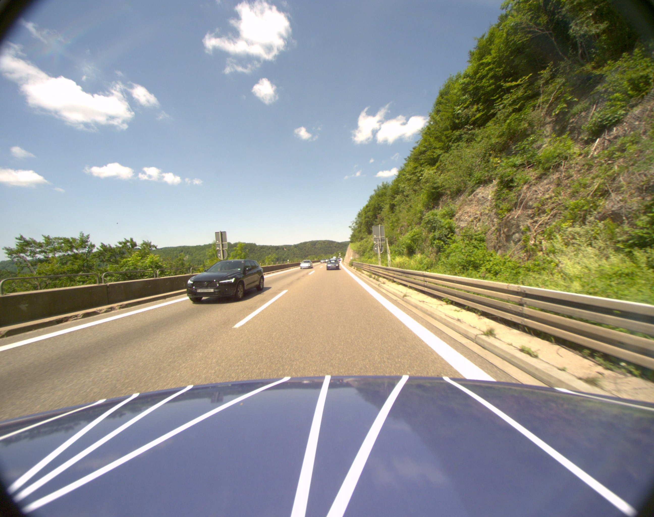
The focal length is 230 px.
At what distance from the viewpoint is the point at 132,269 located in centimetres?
1379

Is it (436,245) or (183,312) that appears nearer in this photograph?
(183,312)

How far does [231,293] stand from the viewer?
8467 mm

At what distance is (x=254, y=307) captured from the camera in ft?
26.8

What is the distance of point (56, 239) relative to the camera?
13586 mm

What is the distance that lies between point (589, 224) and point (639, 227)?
1895 mm

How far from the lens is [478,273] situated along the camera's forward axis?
897 cm

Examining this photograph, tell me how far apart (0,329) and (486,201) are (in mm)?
17514

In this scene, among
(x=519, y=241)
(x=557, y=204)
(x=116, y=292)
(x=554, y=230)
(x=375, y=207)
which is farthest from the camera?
(x=375, y=207)

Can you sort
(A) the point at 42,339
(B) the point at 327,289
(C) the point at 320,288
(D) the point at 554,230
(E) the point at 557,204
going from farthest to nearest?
(C) the point at 320,288 > (B) the point at 327,289 > (E) the point at 557,204 > (D) the point at 554,230 > (A) the point at 42,339

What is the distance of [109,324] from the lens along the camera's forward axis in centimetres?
640

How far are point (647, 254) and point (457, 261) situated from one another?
5239mm

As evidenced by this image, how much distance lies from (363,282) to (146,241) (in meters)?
16.5

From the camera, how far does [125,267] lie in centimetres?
1434

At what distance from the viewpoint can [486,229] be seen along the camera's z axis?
433 inches

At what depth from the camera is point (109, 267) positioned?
13332mm

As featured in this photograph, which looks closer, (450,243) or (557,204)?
(557,204)

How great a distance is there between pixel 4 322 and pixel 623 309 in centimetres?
1256

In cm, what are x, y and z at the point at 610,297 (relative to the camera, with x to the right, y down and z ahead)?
(490, 63, 398)

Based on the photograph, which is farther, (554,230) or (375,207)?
(375,207)

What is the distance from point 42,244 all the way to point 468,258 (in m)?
22.3

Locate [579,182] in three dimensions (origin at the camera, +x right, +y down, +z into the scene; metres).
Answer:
(8.20, -2.55, 7.49)

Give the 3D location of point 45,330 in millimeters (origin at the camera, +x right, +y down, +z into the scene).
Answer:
(-7007, 1702, 5686)
